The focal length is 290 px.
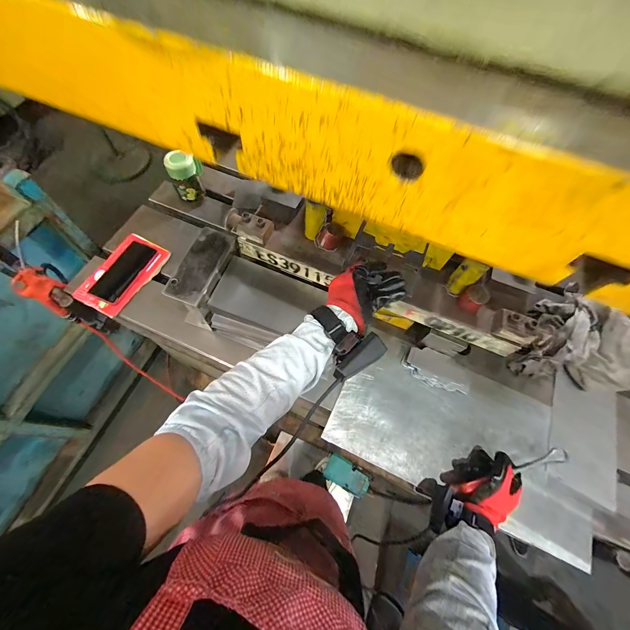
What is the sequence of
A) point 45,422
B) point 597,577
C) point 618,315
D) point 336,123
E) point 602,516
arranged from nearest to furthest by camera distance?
point 336,123
point 602,516
point 618,315
point 45,422
point 597,577

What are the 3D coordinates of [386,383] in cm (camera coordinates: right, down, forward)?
(15.1, 14.5, 61.5)

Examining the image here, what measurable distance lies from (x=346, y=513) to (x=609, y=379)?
1051 mm

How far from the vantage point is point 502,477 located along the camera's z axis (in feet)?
1.57

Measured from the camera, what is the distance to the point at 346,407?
58.7 cm

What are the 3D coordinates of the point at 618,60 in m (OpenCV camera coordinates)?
(0.174, -0.146, 0.167)

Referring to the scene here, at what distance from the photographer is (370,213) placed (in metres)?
0.24

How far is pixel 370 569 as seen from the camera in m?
1.19

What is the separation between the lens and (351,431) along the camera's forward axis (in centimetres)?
57.3

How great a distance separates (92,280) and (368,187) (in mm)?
711

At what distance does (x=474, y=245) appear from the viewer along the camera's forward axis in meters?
0.23

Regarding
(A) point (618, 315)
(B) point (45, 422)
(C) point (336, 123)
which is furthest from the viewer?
(B) point (45, 422)

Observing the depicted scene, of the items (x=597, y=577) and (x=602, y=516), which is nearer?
(x=602, y=516)

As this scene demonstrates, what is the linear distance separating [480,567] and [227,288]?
1.892 feet

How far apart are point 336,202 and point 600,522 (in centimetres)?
75.1

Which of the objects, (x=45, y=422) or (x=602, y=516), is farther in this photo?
(x=45, y=422)

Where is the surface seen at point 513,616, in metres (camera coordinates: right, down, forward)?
(0.845, 1.285, 1.246)

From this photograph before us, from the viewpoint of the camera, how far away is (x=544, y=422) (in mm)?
599

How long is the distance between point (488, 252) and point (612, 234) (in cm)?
6.7

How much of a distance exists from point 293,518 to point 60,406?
1.10 metres

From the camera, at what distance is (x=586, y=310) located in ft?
2.12

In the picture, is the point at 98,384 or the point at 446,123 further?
the point at 98,384

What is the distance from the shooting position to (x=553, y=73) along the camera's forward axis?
183 mm
